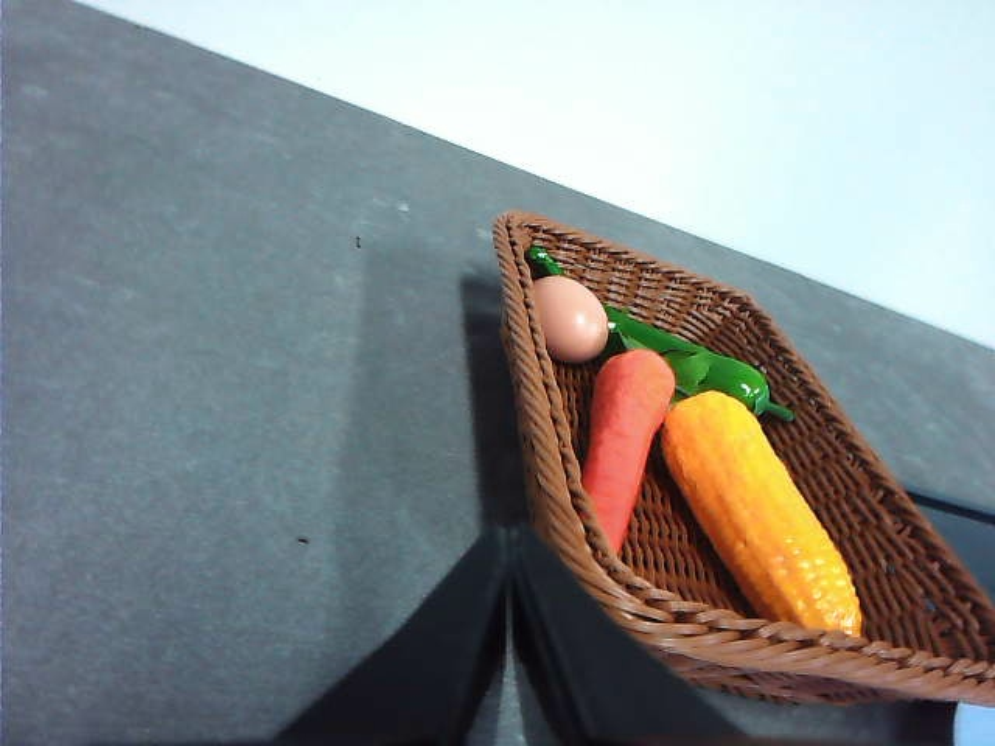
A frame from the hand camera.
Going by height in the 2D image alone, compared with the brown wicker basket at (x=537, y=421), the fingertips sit lower.
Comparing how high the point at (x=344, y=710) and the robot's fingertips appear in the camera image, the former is lower.
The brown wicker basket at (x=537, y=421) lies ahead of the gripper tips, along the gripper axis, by 138 millimetres.
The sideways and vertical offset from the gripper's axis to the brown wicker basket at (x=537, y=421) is 10 millimetres to the right and 39 millimetres down.
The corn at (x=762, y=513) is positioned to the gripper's right.
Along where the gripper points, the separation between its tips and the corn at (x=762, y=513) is 155 millimetres.
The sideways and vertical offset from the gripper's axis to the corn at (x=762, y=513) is 106 millimetres to the right and 89 millimetres down.
